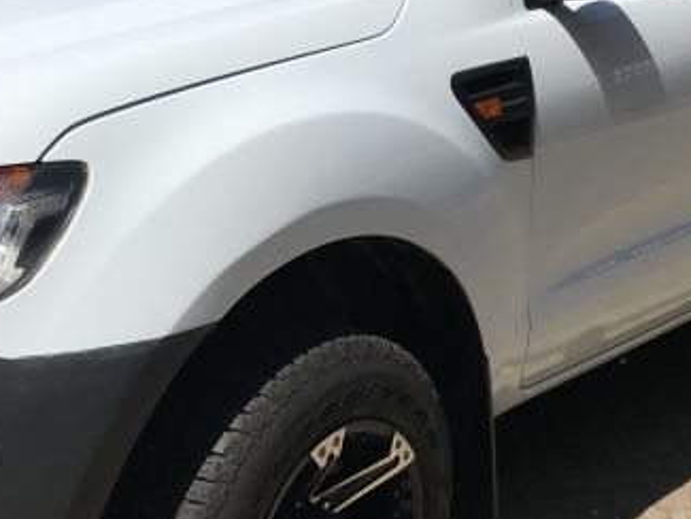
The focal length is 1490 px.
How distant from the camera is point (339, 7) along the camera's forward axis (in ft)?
9.04

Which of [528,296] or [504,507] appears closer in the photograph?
[528,296]

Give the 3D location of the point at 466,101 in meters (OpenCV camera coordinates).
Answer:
(0.23, -0.31, 2.92)

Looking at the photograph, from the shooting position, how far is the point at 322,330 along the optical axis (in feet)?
8.67

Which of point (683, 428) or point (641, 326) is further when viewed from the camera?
point (683, 428)

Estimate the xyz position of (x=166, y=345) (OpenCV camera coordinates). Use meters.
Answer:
(-0.27, 0.13, 2.28)

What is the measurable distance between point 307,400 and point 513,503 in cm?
167

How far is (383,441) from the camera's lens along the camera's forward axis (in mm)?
2765

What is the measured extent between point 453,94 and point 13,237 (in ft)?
3.37

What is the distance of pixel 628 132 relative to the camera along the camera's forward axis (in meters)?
3.37

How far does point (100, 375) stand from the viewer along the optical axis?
2217mm

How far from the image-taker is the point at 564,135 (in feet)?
10.4

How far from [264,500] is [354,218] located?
515 mm

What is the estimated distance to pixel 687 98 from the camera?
11.8 feet

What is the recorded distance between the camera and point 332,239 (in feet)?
8.45

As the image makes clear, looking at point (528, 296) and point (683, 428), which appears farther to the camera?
point (683, 428)

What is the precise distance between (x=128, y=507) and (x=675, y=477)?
7.50ft

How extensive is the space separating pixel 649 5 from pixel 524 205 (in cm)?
73

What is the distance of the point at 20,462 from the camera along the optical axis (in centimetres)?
219

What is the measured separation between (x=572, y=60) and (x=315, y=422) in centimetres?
110

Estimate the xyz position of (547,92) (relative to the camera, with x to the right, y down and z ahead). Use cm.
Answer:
(42, -35, 313)
